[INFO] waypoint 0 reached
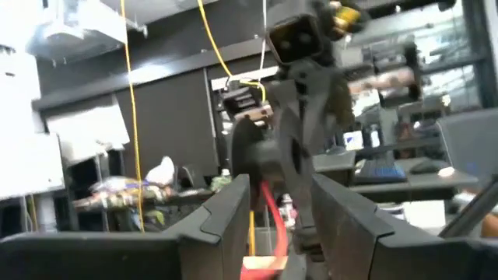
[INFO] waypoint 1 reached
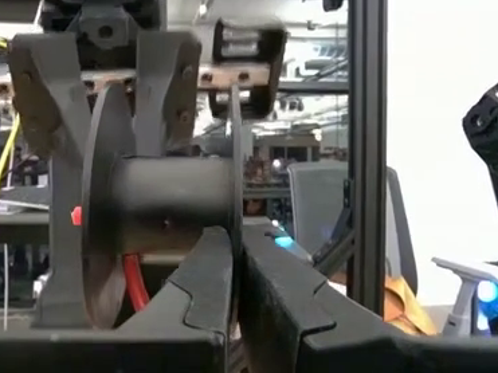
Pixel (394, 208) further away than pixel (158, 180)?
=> Yes.
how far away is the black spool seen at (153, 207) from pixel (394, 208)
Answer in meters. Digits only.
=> 1.67
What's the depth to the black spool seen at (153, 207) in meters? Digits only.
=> 0.11
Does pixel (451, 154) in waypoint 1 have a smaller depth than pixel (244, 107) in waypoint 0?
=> No.
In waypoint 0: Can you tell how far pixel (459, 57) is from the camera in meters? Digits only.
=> 2.85
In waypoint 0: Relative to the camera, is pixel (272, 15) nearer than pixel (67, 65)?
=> Yes.
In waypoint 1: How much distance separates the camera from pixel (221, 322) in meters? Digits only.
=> 0.06
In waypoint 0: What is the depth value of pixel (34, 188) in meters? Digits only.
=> 3.45
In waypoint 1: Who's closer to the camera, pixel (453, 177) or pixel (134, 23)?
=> pixel (134, 23)
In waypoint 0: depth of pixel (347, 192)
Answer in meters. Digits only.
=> 0.08
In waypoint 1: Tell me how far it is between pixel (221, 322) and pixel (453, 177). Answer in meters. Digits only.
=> 3.08
